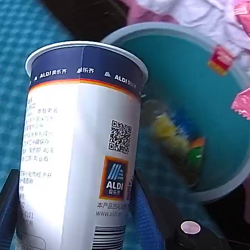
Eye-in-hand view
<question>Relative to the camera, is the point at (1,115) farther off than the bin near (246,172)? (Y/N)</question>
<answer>N</answer>
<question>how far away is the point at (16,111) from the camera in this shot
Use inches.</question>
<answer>The depth is 8.0 in.</answer>
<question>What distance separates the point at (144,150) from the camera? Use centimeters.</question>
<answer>It's about 21.1 cm away.</answer>
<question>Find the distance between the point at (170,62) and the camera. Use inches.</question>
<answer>Looks like 15.7 in.</answer>
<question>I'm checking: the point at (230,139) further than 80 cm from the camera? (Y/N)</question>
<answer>N</answer>
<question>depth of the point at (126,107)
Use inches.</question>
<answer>Roughly 4.1 in.</answer>
